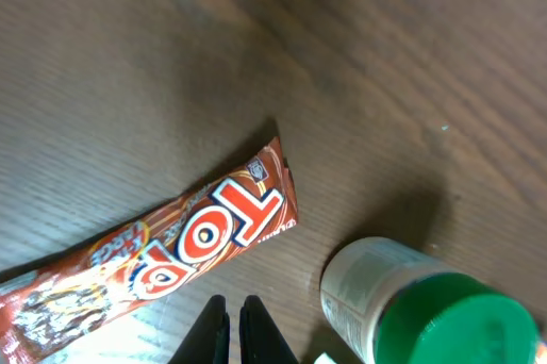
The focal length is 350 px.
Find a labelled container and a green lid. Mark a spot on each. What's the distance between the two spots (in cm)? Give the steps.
Labelled container: at (433, 329), depth ≈ 13.8 cm
Green lid: at (457, 331), depth ≈ 14.0 cm
Offset across the image ≈ 1.1 cm
Depth offset = 14.0 - 13.8 = 0.2 cm
Straight-line distance = sqrt(offset across the image^2 + depth offset^2) = sqrt(1.1^2 + 0.2^2) = 1.1 cm
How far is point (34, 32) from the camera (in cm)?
16.3
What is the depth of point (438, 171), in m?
0.22
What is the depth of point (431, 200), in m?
0.22
